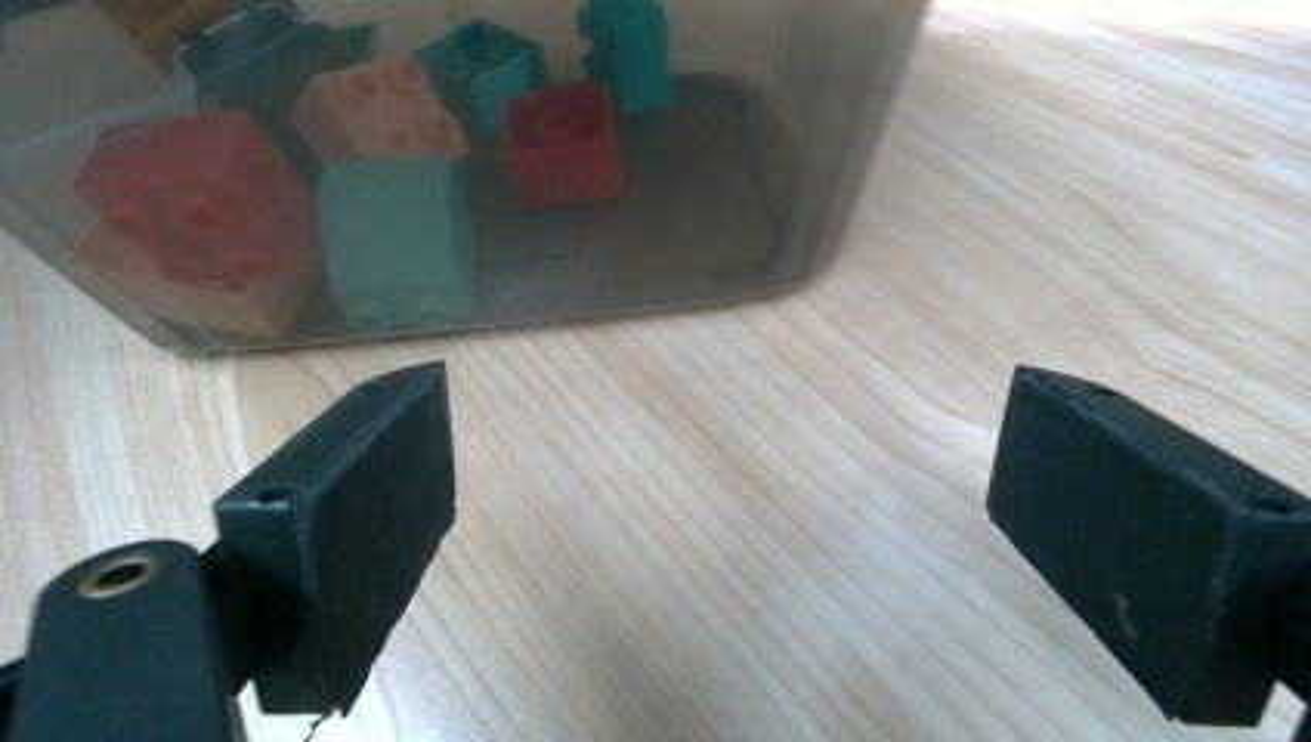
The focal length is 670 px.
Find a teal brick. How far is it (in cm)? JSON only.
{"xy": [629, 47], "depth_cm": 11.7}
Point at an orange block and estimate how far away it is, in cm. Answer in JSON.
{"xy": [369, 115], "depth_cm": 12.5}
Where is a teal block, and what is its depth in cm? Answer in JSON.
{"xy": [394, 211], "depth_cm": 14.4}
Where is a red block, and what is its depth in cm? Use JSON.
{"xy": [561, 131], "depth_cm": 13.1}
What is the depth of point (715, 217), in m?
0.154
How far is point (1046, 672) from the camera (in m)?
0.124
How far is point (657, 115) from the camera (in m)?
0.130
